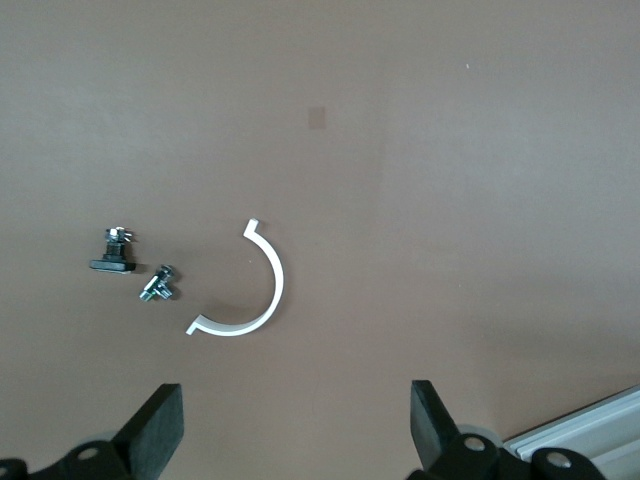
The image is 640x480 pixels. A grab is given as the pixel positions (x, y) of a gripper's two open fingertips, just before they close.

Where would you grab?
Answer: [[107, 222], [128, 280]]

